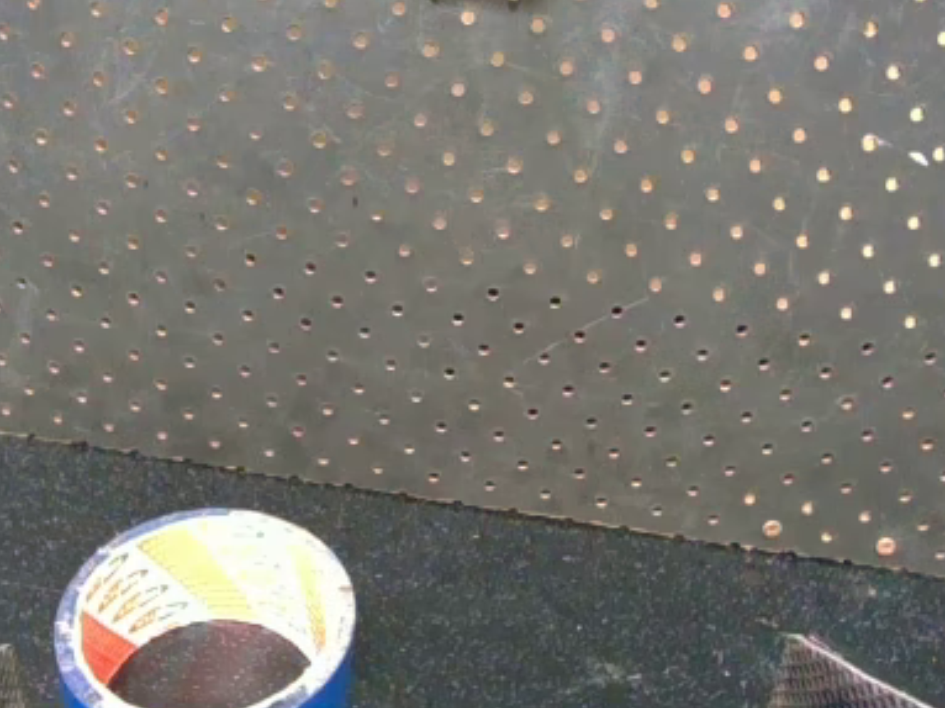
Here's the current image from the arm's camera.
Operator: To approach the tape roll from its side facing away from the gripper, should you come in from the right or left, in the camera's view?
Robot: left
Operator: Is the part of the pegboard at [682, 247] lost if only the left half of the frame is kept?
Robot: yes
